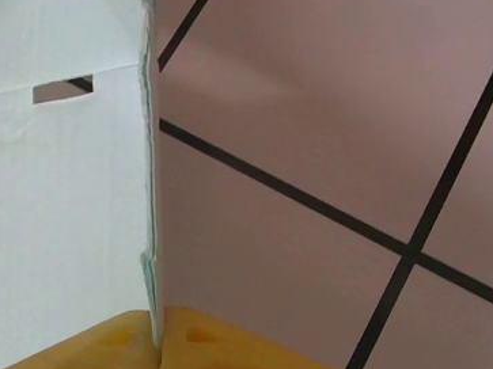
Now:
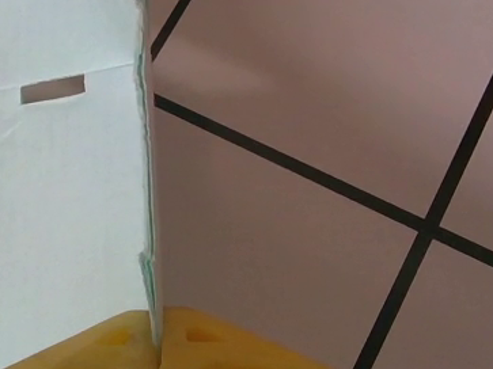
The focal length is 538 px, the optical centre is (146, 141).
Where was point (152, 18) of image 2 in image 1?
[155, 43]
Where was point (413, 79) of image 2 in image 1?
[400, 111]
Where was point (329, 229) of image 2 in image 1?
[318, 251]
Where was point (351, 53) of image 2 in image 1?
[342, 84]
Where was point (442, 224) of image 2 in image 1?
[423, 249]
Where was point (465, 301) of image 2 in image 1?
[443, 322]
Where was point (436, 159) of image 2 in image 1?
[420, 187]
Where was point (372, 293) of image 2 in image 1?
[358, 313]
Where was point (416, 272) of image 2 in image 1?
[399, 293]
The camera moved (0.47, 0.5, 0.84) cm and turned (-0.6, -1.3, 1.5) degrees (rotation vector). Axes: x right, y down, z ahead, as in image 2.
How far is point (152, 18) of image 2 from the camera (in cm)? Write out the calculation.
Same point in image 1: (155, 43)
Lens distortion: small
Without the rotation = (155, 43) rotated by (0.6, 1.3, -1.5) degrees = (165, 37)
Disparity in y = 37 - 18 = 19 px
Pixels from centre = 37 - 141 = -104 px
Depth = (focal length * move down - pixels from centre * move ahead) / disparity = (538 * 0.5 - (-104) * 0.84) / 19 = (269 - (-87.36)) / 19 = 356.36 / 19 = 18.8 cm
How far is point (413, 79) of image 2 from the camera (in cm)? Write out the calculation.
Same point in image 1: (400, 111)
Lens distortion: small
Without the rotation = (400, 111) rotated by (0.6, 1.3, -1.5) degrees = (414, 98)
Disparity in y = 98 - 79 = 19 px
Pixels from centre = 98 - 141 = -43 px
Depth = (focal length * move down - pixels from centre * move ahead) / disparity = (538 * 0.5 - (-43) * 0.84) / 19 = (269 - (-36.12)) / 19 = 305.12 / 19 = 16.1 cm
